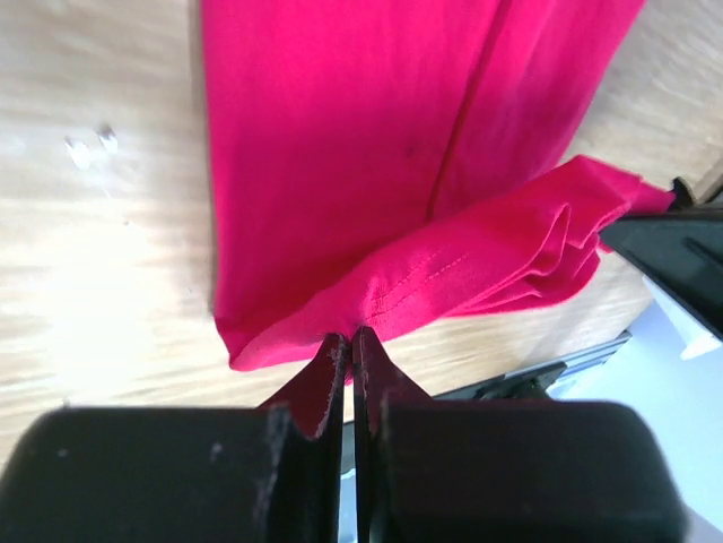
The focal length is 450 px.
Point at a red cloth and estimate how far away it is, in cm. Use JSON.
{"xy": [388, 135], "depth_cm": 20.5}
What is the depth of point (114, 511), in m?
0.029
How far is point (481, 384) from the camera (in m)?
0.550
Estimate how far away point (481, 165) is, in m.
0.249
